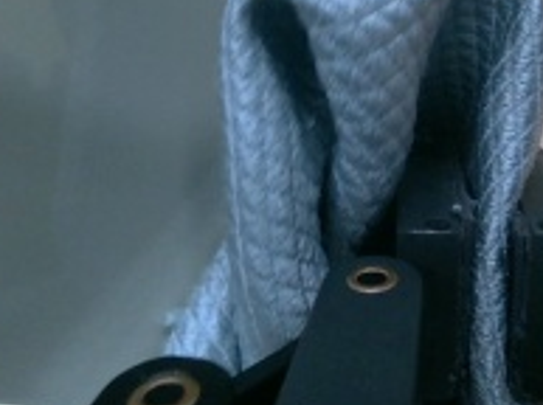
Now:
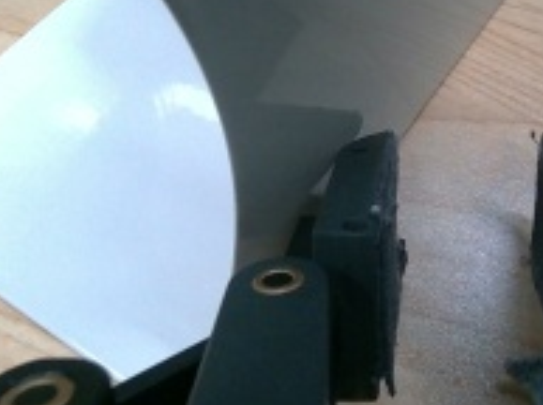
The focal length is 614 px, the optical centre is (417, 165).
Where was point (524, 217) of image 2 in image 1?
out of view
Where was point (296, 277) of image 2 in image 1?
on the gripper
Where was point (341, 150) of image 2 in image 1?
on the gripper
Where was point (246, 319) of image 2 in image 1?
on the gripper
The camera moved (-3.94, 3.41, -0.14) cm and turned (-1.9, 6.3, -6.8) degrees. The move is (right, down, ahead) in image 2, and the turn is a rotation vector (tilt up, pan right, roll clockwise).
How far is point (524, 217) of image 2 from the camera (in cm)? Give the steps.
Same point in image 1: out of view, so can't triangulate
Depth ≈ 11.5 cm
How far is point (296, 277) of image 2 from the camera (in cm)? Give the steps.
Same point in image 1: it moves with the camera, so can't triangulate
Depth ≈ 6.9 cm
